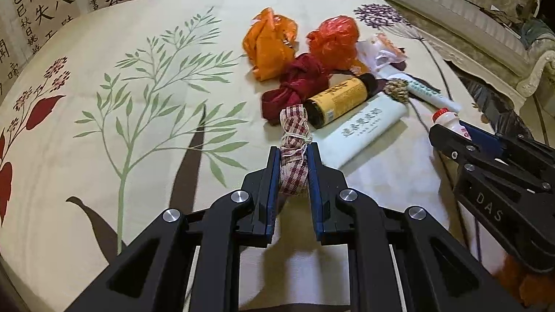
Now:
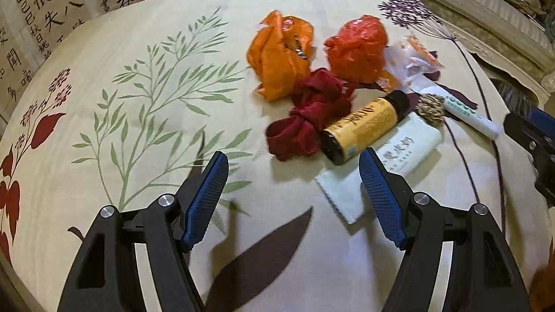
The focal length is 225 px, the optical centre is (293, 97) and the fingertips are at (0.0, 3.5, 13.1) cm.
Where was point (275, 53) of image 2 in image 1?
[268, 40]
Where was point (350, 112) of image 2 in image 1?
[329, 87]
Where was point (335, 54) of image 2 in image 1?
[316, 44]
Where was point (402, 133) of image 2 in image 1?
[372, 106]
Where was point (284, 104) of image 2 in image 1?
[273, 83]
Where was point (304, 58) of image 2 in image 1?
[290, 47]
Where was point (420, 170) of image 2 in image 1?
[389, 134]
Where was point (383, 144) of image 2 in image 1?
[356, 113]
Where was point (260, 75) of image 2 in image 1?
[254, 59]
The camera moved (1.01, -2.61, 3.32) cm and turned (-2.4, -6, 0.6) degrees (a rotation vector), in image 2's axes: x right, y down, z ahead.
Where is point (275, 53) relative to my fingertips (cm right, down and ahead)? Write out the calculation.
In image 1: (268, 40)
Lens distortion: small
Without the rotation = (268, 40) rotated by (2.4, 6, -0.6) degrees = (291, 30)
Parallax in y = 30 - 53 = -23 px
Pixels from centre = 30 - 97 = -67 px
Depth = (focal length * move down - pixels from centre * move ahead) / parallax = (225 * (-2.61) - (-67) * 3.32) / (-23) = (-587.25 - (-222.44)) / (-23) = -364.81 / (-23) = 15.9 cm
Right of the camera = (x - centre x) * depth / focal length = (275 - 293) * 15.9 / 225 = -1.3 cm
Down from the camera = (y - centre y) * depth / focal length = (53 - 97) * 15.9 / 225 = -3.1 cm
Offset = (right, down, depth) - fingertips = (-1.3, -3.1, 15.9) - (0.0, 3.5, 13.1) = (-1.3, -6.6, 2.8) cm
Is that point where the fingertips would close? no
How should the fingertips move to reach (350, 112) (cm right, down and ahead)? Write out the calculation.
In image 1: (329, 87)
Lens distortion: small
Without the rotation = (329, 87) rotated by (2.4, 6, -0.6) degrees = (354, 77)
Parallax in y = 77 - 112 = -35 px
Pixels from centre = 77 - 97 = -20 px
Depth = (focal length * move down - pixels from centre * move ahead) / parallax = (225 * (-2.61) - (-20) * 3.32) / (-35) = (-587.25 - (-66.4)) / (-35) = -520.85 / (-35) = 14.9 cm
Right of the camera = (x - centre x) * depth / focal length = (350 - 293) * 14.9 / 225 = 3.8 cm
Down from the camera = (y - centre y) * depth / focal length = (112 - 97) * 14.9 / 225 = 1.0 cm
Offset = (right, down, depth) - fingertips = (3.8, 1.0, 14.9) - (0.0, 3.5, 13.1) = (3.8, -2.5, 1.8) cm
Is that point where the fingertips would close? no
